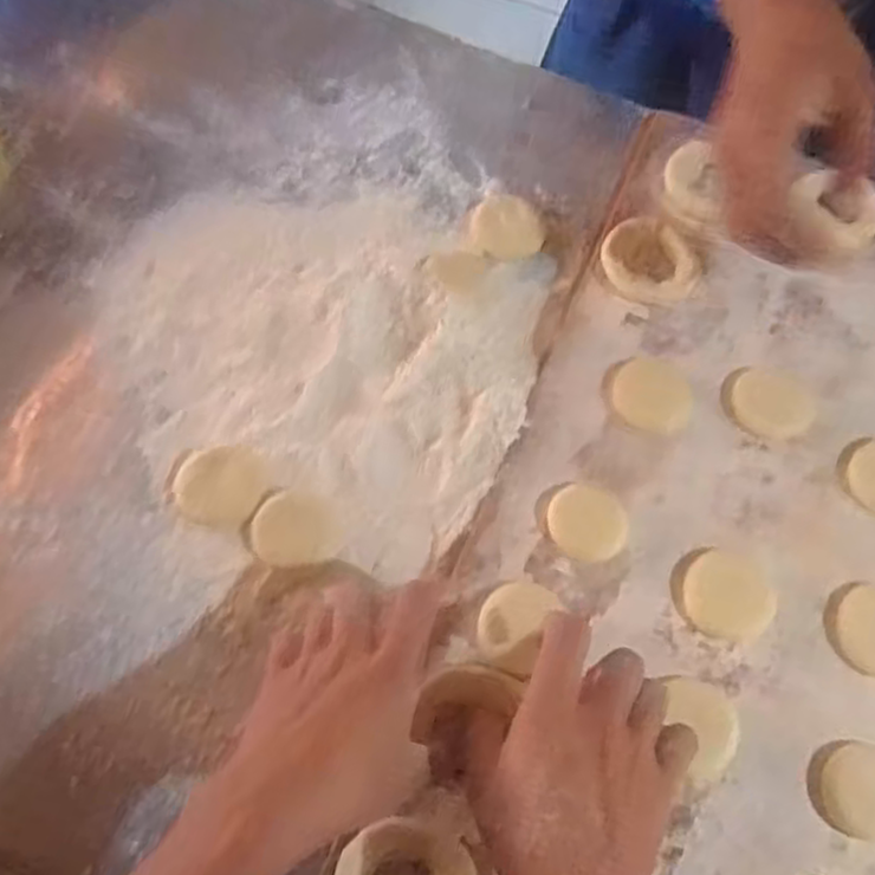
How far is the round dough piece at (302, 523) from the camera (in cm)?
54.2
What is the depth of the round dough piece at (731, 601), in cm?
50.4
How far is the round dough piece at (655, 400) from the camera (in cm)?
55.8
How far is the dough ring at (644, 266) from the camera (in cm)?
59.9
